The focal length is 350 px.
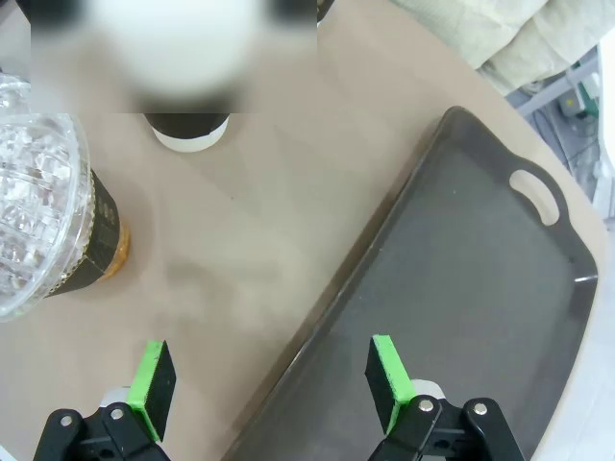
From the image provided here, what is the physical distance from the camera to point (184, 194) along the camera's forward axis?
0.24 metres

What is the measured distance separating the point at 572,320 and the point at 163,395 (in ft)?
1.38

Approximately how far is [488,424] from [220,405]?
7.83 inches

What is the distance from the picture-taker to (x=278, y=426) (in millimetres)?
231

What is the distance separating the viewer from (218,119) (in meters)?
0.21

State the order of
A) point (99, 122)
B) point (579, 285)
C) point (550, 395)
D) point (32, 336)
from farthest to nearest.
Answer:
1. point (579, 285)
2. point (550, 395)
3. point (99, 122)
4. point (32, 336)

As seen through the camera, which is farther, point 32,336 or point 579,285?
point 579,285

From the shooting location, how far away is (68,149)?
0.09 m

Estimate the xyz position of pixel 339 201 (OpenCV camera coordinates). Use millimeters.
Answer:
(25, -30, 273)

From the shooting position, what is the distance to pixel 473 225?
30.3cm

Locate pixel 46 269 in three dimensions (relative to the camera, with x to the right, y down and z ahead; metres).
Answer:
(-0.081, 0.009, 0.086)

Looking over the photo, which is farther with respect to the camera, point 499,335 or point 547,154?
point 547,154

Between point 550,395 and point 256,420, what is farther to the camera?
point 550,395

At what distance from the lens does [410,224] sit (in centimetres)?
28.4

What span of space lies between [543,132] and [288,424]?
7.381 ft

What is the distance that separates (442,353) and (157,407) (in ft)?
0.81

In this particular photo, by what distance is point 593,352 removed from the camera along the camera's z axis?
1.114 feet

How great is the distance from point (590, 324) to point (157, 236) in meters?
0.51

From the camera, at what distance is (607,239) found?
382 millimetres

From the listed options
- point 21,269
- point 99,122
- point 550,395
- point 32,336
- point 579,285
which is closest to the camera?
point 21,269

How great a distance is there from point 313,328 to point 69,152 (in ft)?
0.62

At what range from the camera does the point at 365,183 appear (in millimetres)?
282

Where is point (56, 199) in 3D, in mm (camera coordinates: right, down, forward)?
(-80, -13, 90)
